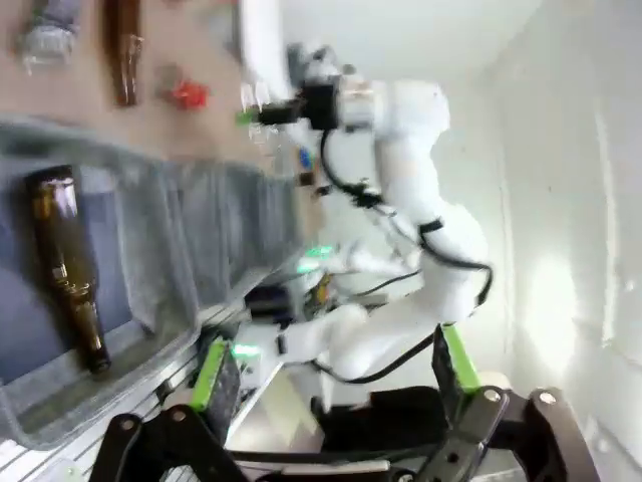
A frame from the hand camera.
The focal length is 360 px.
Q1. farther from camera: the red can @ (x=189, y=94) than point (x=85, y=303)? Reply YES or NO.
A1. YES

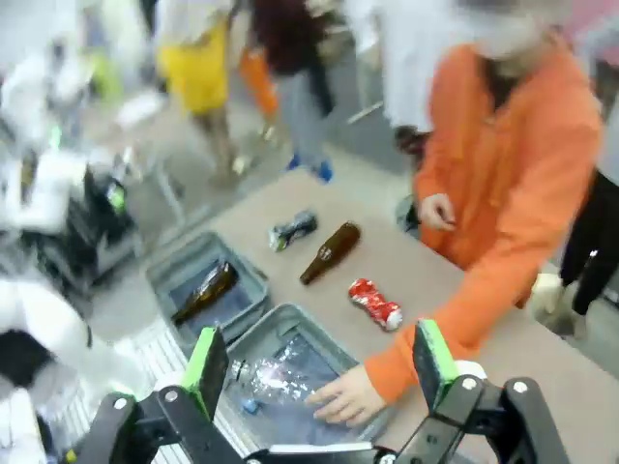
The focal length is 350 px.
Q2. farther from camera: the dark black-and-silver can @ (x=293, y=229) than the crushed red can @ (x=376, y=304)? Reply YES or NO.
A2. YES

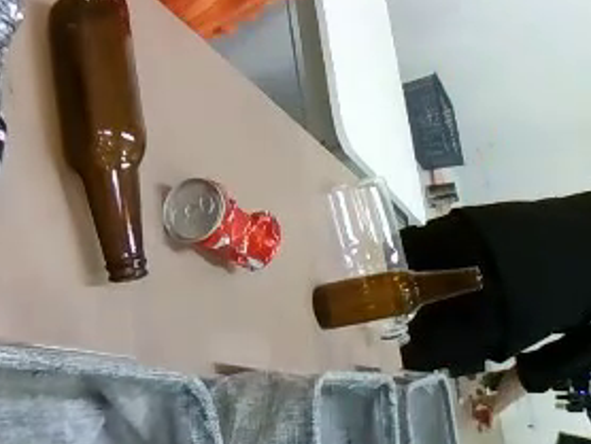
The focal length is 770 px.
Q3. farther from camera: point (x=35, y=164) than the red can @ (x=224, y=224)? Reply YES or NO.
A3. NO

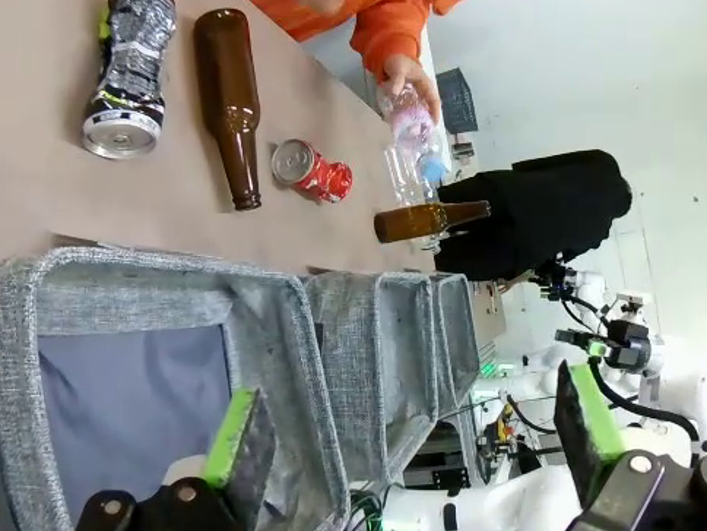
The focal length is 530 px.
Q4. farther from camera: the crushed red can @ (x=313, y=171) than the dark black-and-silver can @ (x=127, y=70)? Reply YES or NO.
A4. YES

